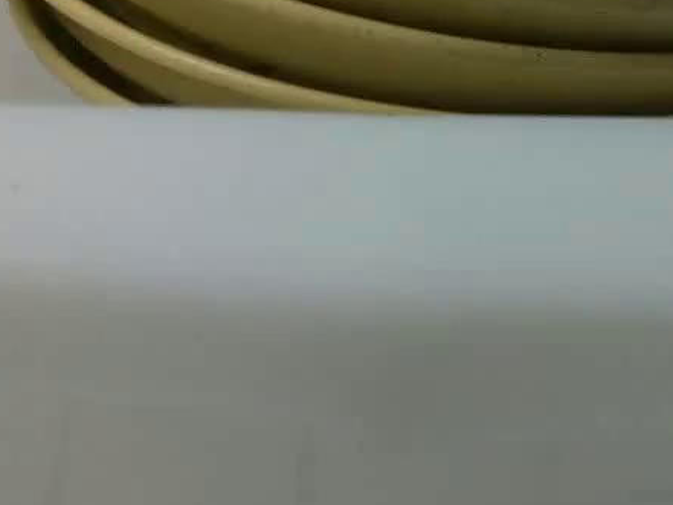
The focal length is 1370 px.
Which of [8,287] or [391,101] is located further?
[391,101]

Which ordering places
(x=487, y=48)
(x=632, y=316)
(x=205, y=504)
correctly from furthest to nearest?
(x=487, y=48)
(x=205, y=504)
(x=632, y=316)

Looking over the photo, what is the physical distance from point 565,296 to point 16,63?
0.670 feet

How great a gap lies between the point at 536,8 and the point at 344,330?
99mm

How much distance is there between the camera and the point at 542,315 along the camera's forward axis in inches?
4.33

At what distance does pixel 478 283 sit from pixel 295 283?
0.01 meters

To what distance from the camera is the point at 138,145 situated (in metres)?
0.12

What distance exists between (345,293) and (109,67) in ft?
0.47

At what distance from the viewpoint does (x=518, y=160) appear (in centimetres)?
12.1

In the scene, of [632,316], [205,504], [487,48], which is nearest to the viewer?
[632,316]

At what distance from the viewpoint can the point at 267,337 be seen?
116 mm

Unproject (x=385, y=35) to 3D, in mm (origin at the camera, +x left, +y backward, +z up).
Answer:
(-7, -204, 32)

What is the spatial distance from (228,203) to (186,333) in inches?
0.45

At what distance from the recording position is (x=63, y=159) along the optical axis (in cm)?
12.5

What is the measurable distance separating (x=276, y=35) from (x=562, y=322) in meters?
0.11

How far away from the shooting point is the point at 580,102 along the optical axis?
0.682 feet

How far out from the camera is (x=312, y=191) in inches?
4.70

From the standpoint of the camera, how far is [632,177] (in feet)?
0.39

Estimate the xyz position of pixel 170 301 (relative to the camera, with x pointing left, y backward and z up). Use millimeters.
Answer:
(13, -114, -4)

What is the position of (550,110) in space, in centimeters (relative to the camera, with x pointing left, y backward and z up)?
(-3.2, -21.0, 2.2)

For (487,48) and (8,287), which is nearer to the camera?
(8,287)

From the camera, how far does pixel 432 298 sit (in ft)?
0.36
